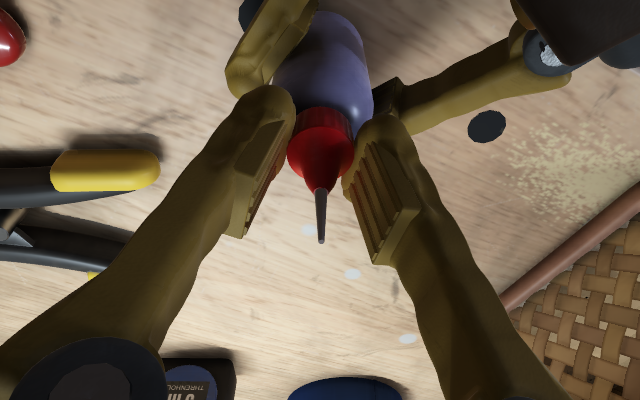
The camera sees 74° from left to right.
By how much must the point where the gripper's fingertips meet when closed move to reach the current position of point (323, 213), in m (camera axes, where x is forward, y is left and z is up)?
(-0.028, -0.001, -0.022)

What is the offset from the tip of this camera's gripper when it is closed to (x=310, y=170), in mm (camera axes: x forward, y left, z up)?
(-18, 3, -10)

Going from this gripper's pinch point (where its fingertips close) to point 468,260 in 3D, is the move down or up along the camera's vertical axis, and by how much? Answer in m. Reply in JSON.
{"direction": "down", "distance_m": 0.032}

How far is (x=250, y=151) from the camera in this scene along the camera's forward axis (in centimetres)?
10.2

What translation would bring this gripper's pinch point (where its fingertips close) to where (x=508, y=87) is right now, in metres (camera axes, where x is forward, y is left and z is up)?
(0.002, -0.061, 0.018)

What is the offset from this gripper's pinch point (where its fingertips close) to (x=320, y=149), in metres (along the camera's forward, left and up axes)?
(-0.015, 0.000, -0.004)

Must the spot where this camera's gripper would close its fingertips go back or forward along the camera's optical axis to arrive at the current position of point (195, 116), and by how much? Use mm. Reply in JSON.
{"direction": "forward", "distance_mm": 74}

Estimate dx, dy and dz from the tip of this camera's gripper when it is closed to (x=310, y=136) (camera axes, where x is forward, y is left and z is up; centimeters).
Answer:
(-1.4, 0.3, 0.0)

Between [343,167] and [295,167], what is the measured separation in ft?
0.047

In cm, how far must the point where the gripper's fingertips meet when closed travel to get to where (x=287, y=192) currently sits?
10.7

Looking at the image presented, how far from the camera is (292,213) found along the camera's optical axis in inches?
9.83

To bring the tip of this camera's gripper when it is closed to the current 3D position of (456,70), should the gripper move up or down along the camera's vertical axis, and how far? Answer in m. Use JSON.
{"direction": "up", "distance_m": 0.027}

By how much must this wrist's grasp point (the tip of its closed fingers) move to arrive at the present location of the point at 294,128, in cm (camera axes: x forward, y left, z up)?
(-0.8, 0.8, 0.3)

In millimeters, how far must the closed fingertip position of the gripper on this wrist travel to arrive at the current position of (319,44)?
37

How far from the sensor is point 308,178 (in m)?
0.116

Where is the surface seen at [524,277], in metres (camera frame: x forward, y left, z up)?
(0.281, -0.135, -0.051)

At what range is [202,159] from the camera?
9.7 centimetres

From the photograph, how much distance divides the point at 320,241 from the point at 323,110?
0.149 ft

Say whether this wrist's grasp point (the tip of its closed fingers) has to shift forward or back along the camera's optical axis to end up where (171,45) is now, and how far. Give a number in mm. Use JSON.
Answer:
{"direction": "forward", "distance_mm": 52}

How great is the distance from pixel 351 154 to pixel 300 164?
0.016 metres
